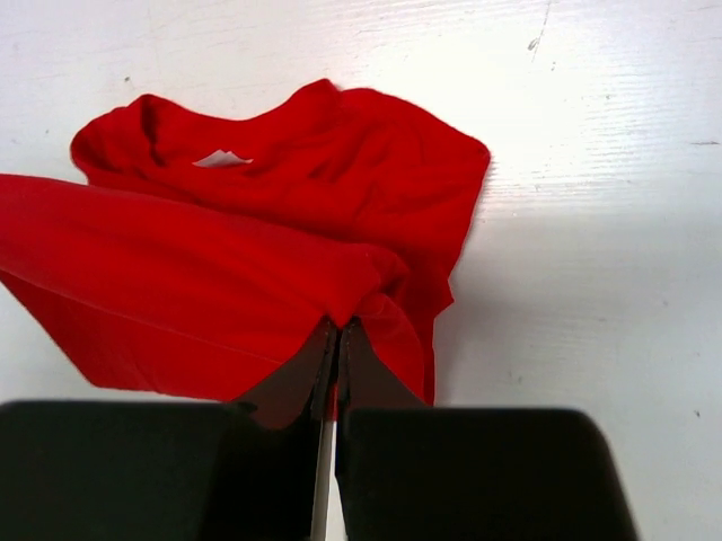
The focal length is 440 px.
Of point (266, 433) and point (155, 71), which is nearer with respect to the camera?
point (266, 433)

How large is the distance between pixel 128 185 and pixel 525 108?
25.0 centimetres

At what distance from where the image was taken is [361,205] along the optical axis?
258 millimetres

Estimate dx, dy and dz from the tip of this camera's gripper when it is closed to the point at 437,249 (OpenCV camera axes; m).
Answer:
(0.049, -0.032, 0.103)

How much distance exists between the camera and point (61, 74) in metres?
0.322

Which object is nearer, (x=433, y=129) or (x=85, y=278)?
(x=85, y=278)

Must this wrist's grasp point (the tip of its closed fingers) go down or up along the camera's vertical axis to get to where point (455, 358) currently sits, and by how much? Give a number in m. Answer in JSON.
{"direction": "down", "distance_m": 0.033}

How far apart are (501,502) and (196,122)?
30.7 centimetres

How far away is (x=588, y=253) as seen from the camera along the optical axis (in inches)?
9.22

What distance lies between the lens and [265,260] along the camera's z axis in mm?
149

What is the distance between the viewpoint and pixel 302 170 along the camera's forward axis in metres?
0.267

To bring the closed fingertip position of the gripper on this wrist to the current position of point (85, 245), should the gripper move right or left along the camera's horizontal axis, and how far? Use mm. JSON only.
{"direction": "left", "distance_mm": 100}

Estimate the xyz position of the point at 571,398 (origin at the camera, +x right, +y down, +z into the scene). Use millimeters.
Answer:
(120, 69, 251)

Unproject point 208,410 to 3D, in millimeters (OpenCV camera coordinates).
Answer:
(-12, 10, 33)

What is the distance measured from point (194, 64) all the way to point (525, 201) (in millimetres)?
226

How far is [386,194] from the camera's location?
252 millimetres

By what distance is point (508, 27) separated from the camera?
0.227 metres

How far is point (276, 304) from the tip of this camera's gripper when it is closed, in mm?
24

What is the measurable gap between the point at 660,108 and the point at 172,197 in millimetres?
282

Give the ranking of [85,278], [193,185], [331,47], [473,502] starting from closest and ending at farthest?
[473,502], [85,278], [331,47], [193,185]

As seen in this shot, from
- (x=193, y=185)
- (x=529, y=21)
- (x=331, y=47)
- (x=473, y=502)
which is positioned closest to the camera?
(x=473, y=502)

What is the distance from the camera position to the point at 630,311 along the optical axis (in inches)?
9.17

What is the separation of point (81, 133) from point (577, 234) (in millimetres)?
325

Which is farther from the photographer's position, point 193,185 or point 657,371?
point 193,185

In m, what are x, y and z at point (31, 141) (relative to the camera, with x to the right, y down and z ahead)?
(-0.260, -0.107, 0.343)

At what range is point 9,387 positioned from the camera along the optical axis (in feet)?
1.333

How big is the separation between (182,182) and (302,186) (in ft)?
0.282
